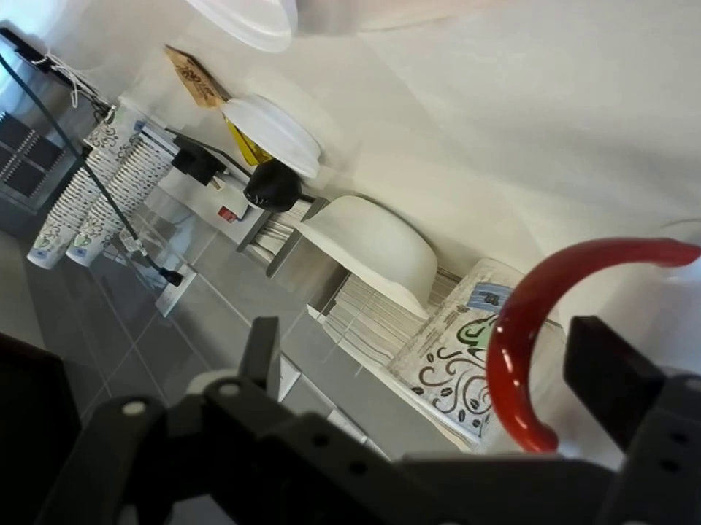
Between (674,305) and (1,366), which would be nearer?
(674,305)

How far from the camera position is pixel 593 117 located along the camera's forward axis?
16.7cm

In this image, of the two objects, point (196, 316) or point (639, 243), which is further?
point (196, 316)

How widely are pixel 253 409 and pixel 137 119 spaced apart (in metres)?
1.13

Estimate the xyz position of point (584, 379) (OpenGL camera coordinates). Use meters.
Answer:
(0.065, -0.033, -0.152)

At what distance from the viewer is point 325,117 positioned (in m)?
0.34

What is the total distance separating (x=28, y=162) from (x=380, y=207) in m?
1.82

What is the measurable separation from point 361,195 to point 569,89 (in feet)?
1.09

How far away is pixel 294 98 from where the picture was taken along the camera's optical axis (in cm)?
34.6

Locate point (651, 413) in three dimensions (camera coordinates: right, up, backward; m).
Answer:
(0.056, -0.028, -0.102)

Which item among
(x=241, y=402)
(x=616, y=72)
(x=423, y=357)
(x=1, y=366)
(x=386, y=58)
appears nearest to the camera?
(x=241, y=402)

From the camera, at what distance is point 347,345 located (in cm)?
59.8

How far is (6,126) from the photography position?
1758 mm

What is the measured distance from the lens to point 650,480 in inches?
3.20

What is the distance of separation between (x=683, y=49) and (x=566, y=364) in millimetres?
89

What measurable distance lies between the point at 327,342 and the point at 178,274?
46.8 centimetres

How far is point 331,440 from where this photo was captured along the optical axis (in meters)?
0.09

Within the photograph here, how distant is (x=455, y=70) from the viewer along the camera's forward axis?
19.1 cm

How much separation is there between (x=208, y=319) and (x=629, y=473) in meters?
0.94

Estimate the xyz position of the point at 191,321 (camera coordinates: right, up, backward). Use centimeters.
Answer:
(-30.0, -11.2, -99.4)

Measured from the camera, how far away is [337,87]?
0.28 metres

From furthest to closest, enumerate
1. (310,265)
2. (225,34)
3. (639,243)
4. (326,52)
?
(310,265)
(225,34)
(326,52)
(639,243)
